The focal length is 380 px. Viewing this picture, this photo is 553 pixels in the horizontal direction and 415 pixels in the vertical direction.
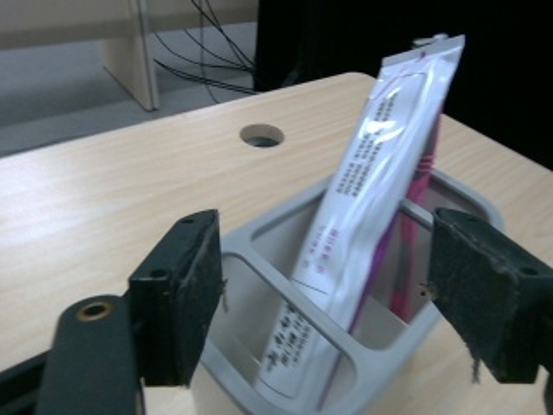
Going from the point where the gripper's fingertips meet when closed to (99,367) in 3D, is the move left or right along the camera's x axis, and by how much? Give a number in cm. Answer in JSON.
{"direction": "left", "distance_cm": 4.1}

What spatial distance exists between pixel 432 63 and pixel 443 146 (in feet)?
1.019

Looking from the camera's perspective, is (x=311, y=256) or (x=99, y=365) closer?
(x=99, y=365)

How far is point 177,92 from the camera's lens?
1863 mm

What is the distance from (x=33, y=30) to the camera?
1.287 metres

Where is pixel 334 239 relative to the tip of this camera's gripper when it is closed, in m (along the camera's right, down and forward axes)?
(0.009, 0.006, 0.045)

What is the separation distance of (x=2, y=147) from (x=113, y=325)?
5.522 feet

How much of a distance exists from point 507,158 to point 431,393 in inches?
13.02

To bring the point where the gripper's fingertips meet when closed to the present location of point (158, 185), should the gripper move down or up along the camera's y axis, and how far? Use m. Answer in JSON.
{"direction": "up", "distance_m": 0.027}

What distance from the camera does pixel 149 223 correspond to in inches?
12.05

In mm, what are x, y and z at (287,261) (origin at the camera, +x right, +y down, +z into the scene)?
(6, 26, 181)

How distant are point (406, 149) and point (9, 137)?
1.708m

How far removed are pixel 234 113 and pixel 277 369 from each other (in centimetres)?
36.6

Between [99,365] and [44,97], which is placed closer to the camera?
[99,365]

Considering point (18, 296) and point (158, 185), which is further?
point (158, 185)

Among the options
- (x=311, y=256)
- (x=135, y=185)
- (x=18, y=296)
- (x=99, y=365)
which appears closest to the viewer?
(x=99, y=365)

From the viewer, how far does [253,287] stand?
5.83 inches

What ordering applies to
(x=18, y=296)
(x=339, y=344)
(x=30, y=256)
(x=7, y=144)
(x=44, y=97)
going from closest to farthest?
(x=339, y=344)
(x=18, y=296)
(x=30, y=256)
(x=7, y=144)
(x=44, y=97)

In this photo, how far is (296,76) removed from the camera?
1.432m

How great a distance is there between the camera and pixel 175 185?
0.344 m

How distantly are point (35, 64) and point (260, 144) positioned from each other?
199.5cm

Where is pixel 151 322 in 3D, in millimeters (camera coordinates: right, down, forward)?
(-23, 21, 71)

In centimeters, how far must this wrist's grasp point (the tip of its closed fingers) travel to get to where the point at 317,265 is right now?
4.9

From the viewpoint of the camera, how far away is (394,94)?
0.165 m

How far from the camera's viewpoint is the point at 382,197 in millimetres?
156

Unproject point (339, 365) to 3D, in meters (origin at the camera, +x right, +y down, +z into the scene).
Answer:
(0.021, 0.052, 0.122)

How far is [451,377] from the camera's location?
0.230 m
